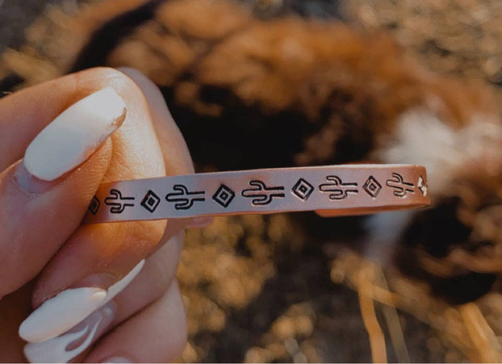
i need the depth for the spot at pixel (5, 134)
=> About 147 mm.
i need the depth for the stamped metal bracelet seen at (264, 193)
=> About 130 mm.
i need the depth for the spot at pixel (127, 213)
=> About 133 mm.
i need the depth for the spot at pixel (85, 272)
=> About 140 mm.
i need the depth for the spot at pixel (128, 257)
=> About 145 mm.
